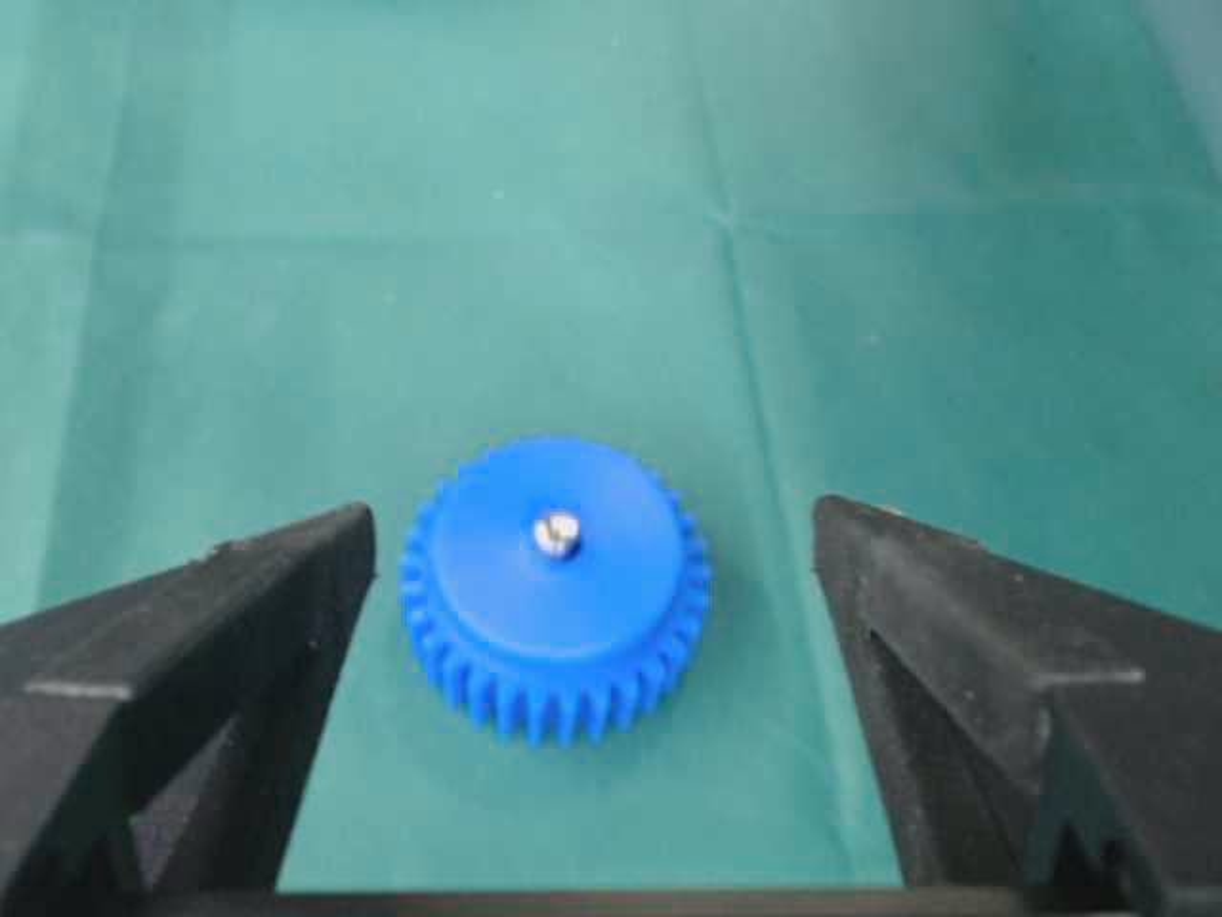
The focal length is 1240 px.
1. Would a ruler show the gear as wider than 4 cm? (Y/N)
Y
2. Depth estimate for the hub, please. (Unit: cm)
About 35.4 cm from the camera.
